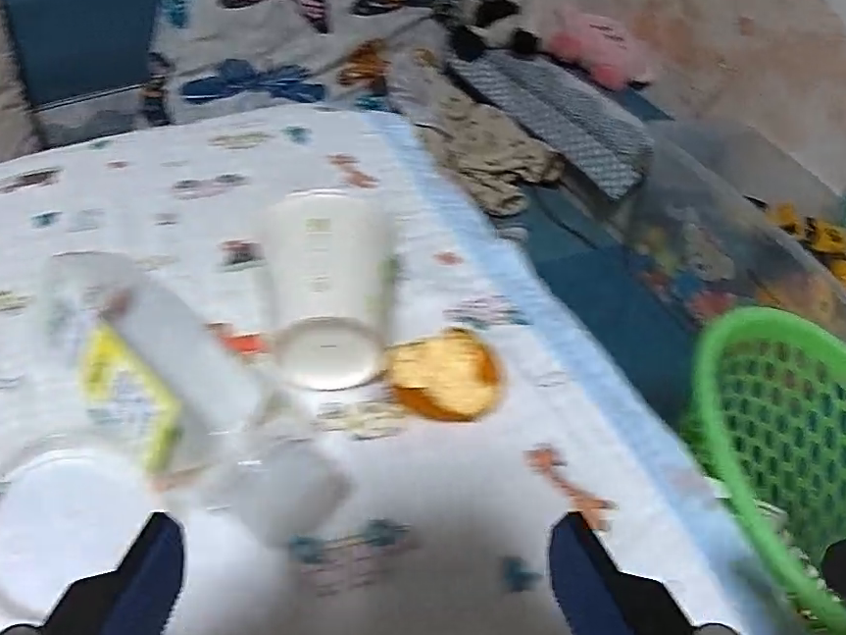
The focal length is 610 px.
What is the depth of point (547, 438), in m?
0.286
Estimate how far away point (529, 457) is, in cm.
27.7
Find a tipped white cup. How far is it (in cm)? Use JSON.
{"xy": [325, 287], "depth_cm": 26.4}
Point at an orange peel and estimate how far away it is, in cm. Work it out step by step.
Location: (448, 375)
Endpoints: (394, 396), (500, 363)
Span in the image = √((500 − 394)² + (396 − 363)²) = 111 px
Real span ≈ 5.3 cm
Distance from the camera = focal length × real span ÷ span in the image = 610 × 5.3 ÷ 111 = 29.1 cm
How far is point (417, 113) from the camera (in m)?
1.023
